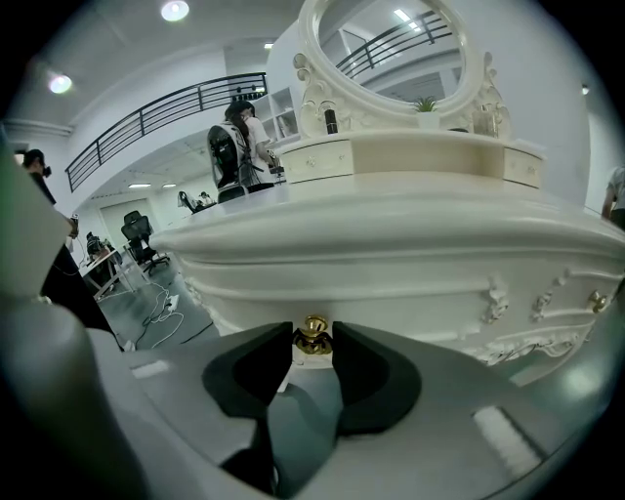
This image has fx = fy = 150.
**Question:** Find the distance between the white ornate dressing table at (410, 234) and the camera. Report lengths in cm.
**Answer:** ~5.1 centimetres

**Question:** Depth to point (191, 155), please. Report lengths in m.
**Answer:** ~2.941 metres

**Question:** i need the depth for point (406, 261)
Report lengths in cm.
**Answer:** ~7.4 centimetres

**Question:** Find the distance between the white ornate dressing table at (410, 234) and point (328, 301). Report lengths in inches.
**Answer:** ~2.7 inches

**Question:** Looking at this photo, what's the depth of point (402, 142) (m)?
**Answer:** ~0.243 metres

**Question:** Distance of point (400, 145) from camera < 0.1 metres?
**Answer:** no

